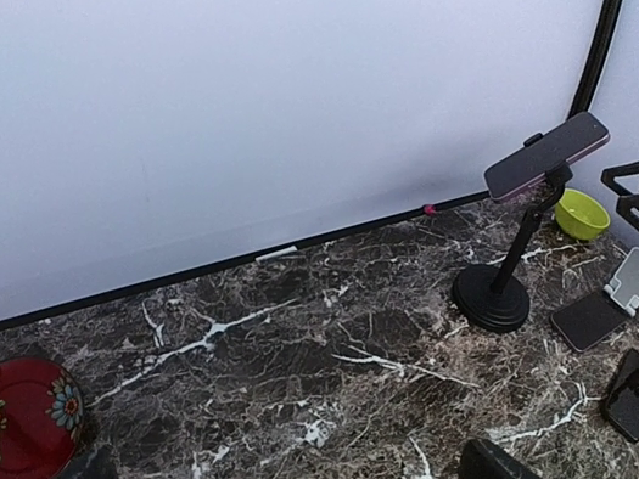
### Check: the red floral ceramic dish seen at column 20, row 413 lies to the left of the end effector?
Yep.

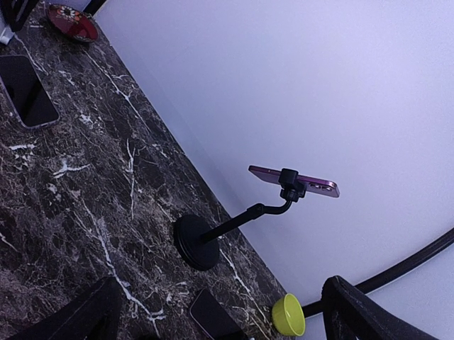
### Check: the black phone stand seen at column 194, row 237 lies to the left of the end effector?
Yep.

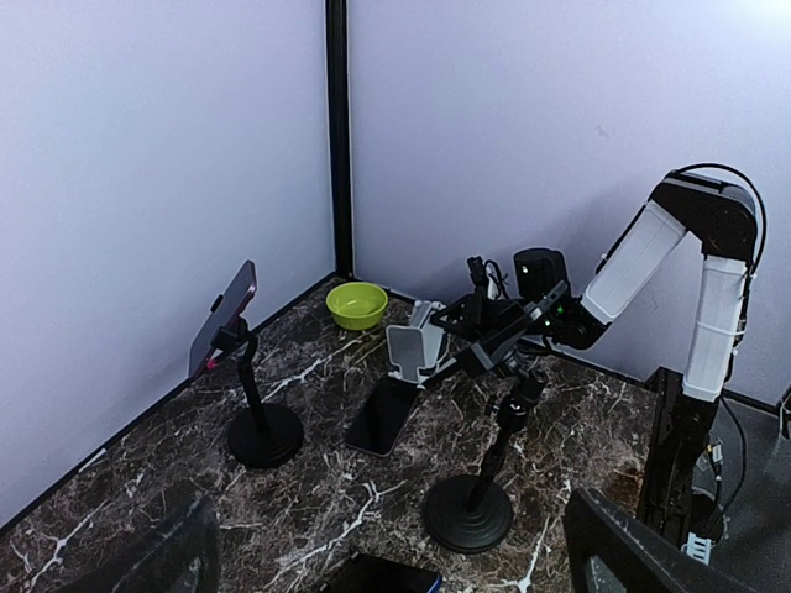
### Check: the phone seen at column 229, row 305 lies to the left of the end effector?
Yep.

